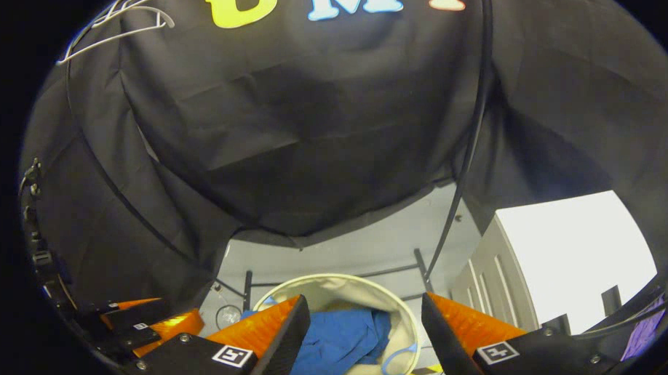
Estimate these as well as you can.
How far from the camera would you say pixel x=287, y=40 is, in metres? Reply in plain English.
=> The estimated depth of pixel x=287, y=40 from the camera is 0.65 m.
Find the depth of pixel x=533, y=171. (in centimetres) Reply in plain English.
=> The range from the camera to pixel x=533, y=171 is 66 cm.
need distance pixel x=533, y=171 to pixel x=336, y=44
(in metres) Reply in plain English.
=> A string stretched from pixel x=533, y=171 to pixel x=336, y=44 would measure 0.91 m.
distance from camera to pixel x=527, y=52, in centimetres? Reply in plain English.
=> Along the camera's viewing axis, pixel x=527, y=52 is 48 cm out.
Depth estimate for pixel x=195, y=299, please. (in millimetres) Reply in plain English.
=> From the lens, pixel x=195, y=299 is about 1078 mm away.
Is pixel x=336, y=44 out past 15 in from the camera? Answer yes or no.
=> Yes.
